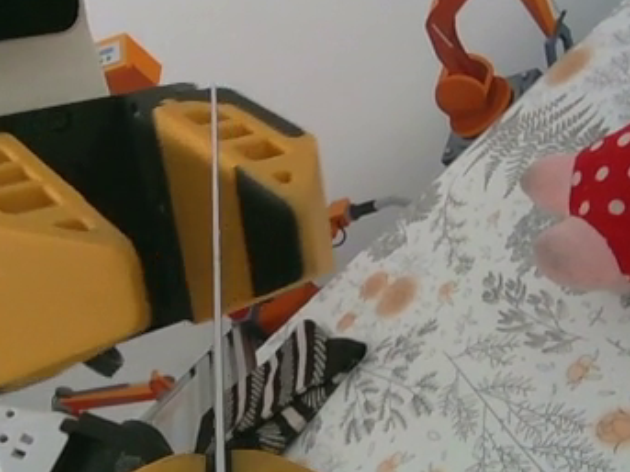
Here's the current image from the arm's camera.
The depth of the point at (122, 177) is 195 mm.
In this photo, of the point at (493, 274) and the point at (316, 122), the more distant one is the point at (316, 122).
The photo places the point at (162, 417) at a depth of 754 mm.
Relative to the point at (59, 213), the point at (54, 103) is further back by 60 mm.
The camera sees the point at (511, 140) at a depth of 615 mm.
